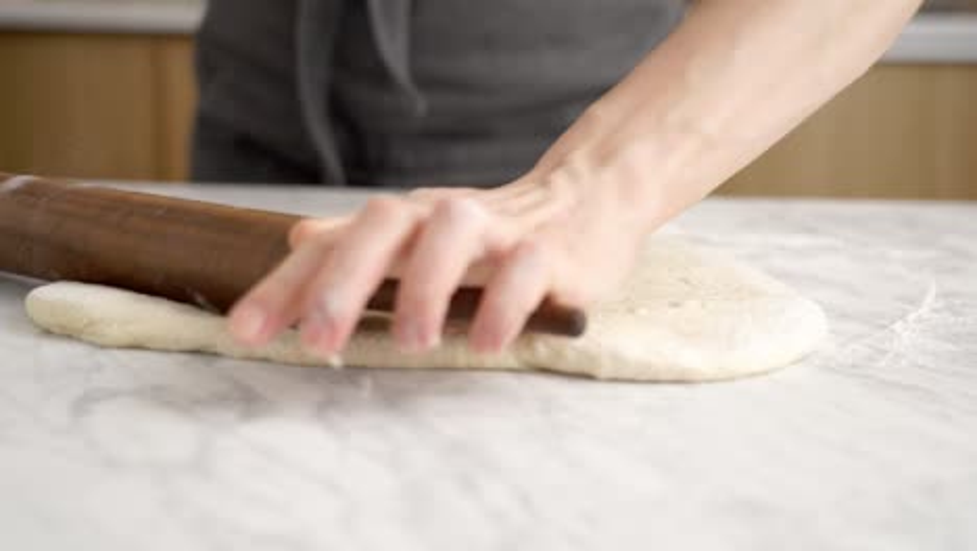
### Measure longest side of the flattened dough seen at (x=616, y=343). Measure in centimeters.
32.0 centimetres

